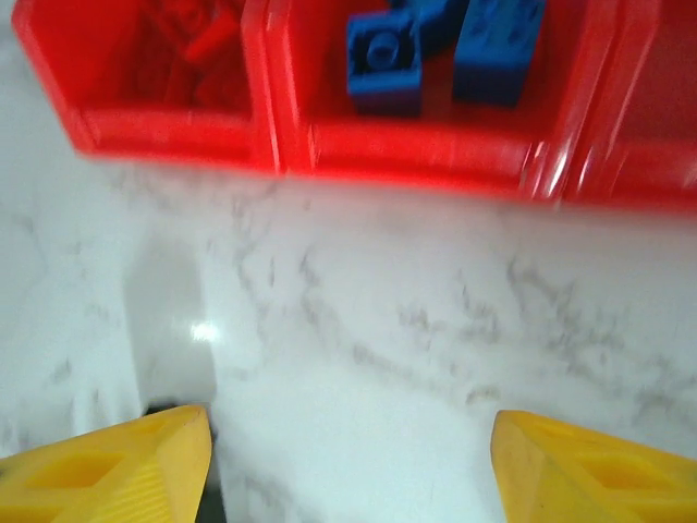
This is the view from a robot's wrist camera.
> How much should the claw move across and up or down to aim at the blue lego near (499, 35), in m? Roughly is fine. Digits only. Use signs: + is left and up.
(-0.06, 0.08)
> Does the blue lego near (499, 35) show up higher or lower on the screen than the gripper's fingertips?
higher
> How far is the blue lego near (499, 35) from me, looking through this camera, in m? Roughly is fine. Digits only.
0.18
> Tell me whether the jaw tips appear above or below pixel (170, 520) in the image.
above
